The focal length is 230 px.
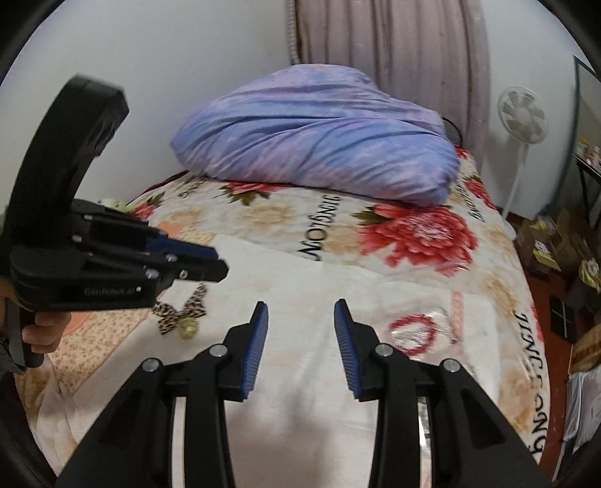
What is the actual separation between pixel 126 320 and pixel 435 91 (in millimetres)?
1684

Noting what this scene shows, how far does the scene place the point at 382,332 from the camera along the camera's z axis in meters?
0.275

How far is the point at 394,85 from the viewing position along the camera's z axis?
3.453 ft

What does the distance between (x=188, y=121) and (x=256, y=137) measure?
0.264 meters

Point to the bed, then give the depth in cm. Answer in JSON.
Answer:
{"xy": [301, 393], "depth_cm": 22.5}

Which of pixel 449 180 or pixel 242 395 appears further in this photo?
pixel 449 180

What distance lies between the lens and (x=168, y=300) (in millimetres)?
336

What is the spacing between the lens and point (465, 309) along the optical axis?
0.274 meters

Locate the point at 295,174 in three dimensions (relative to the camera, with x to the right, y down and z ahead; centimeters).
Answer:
(-1.6, -20.4, 59.3)

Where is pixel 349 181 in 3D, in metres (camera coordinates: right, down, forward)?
(0.117, -0.168, 0.538)

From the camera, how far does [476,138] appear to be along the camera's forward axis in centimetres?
95.4

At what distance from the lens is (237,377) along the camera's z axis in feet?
0.228

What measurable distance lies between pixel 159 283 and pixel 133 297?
18 millimetres

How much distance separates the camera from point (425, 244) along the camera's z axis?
0.400m

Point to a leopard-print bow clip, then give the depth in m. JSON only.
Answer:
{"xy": [184, 309], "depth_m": 0.325}

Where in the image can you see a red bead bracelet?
[412,335]

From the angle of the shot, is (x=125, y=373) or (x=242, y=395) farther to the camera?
(x=125, y=373)

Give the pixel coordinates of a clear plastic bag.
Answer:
(443, 318)

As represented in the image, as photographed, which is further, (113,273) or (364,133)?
(364,133)

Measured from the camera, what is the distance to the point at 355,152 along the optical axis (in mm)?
514

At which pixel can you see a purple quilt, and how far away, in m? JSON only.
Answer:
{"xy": [319, 139], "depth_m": 0.549}

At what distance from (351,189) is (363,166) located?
7.0 centimetres
